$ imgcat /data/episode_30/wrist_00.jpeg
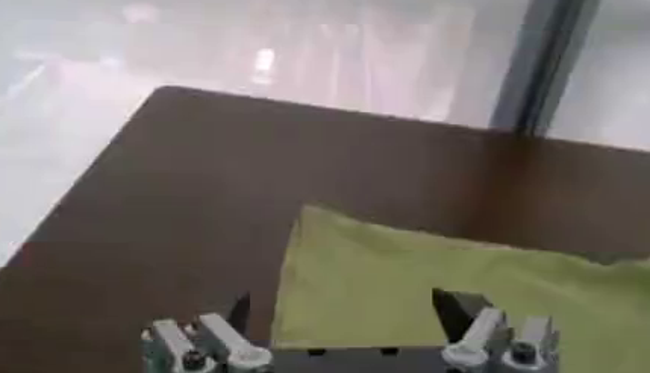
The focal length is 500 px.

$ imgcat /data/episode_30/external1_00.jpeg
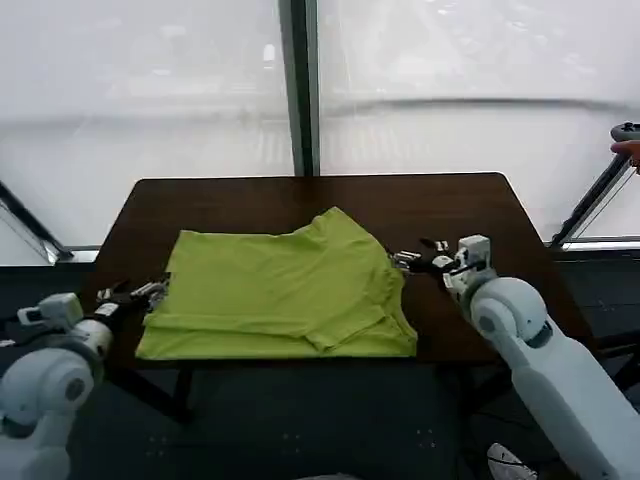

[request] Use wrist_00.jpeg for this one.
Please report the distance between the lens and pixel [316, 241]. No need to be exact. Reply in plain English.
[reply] Seen from the camera, pixel [316, 241] lies at a depth of 434mm.
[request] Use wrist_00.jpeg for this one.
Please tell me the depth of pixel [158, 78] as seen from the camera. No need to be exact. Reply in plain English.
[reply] Looking through the camera, pixel [158, 78] is about 852mm away.
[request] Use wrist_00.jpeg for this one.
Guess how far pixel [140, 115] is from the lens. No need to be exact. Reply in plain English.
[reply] The distance from the camera to pixel [140, 115] comes out to 599mm.
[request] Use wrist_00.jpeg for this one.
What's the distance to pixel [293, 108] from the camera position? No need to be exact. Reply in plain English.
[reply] The camera sees pixel [293, 108] at a depth of 645mm.
